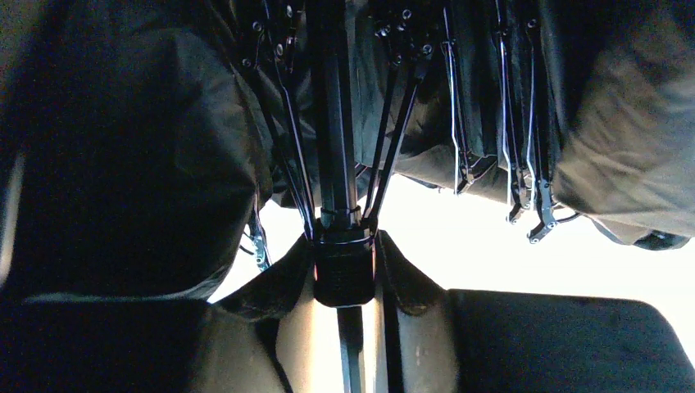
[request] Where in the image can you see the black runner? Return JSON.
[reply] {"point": [344, 279]}
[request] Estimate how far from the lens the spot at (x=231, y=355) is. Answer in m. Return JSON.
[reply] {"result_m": 0.047}
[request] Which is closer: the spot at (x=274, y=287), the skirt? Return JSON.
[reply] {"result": null}
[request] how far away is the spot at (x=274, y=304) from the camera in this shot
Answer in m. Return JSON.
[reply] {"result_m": 0.072}
